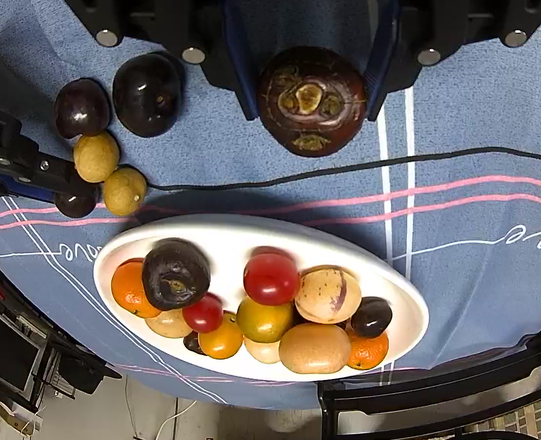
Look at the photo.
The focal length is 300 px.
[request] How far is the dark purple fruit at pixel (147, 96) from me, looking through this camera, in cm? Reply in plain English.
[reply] Its depth is about 10.5 cm.
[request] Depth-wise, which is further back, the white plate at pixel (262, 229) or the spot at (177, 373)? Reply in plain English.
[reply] The spot at (177, 373) is further.
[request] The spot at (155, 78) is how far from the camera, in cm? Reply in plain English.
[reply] About 10.3 cm from the camera.
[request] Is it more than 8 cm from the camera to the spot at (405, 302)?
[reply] Yes.
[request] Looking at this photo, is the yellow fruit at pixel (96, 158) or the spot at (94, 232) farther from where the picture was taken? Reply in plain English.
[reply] It's the spot at (94, 232).
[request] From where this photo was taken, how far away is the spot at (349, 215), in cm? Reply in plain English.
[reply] Its depth is about 16.0 cm.
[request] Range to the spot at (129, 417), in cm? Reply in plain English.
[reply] Somewhere near 99.1 cm.
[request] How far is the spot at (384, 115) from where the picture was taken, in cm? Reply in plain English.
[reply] Estimated at 11.8 cm.
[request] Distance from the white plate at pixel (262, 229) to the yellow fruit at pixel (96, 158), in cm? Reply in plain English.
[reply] I'd say 9.4 cm.
